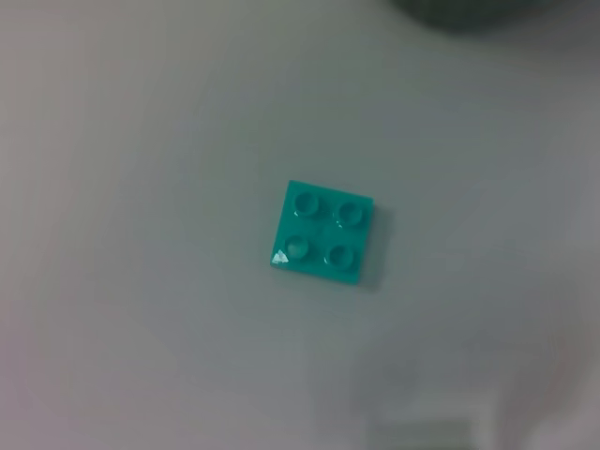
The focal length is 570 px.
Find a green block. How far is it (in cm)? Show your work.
Position in the image: (323, 222)
Opposite edges: (279, 222), (366, 242)
Apparent size = √((366 - 279)² + (242 - 222)²) = 89 px
Physical size ≈ 3.2 cm
Distance from the camera = focal length × physical size / apparent size = 570 × 3.2 / 89 = 20.5 cm
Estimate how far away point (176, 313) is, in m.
0.21
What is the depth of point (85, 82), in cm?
22.1
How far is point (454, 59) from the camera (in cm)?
22.6
